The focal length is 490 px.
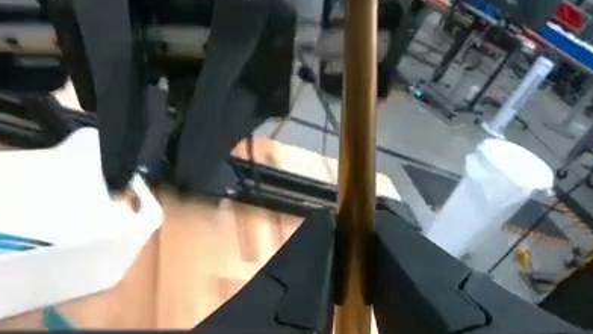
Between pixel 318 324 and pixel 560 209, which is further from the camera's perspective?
pixel 560 209

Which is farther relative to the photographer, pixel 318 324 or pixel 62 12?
pixel 62 12

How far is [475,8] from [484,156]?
9.073 feet

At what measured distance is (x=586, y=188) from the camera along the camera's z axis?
453.9 centimetres

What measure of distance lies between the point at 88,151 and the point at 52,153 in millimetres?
33

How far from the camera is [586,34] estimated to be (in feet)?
16.190

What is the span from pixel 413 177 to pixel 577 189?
2268 millimetres

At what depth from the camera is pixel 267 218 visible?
636 mm

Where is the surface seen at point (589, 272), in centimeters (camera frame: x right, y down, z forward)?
(136.2, 49.2, 223.8)

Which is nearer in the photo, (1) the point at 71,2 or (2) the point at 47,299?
(1) the point at 71,2

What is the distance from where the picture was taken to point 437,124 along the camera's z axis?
433.6 cm

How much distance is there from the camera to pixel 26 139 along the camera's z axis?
526 millimetres

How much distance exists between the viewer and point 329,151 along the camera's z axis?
292.7 centimetres

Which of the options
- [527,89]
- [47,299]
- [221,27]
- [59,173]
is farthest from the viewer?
[527,89]

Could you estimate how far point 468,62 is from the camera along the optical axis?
4.976 meters

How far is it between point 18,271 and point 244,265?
0.245 m

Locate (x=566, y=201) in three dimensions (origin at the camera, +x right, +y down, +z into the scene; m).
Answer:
(2.319, 0.298, 4.119)

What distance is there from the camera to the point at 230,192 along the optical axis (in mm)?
603

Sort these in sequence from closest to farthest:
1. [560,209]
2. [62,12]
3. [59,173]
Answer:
[62,12] → [59,173] → [560,209]

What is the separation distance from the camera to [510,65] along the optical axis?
16.417ft

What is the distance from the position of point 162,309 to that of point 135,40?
33.6 centimetres

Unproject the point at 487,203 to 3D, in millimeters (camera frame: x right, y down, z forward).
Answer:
(917, 173, 2317)

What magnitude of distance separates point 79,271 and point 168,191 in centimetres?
20.1
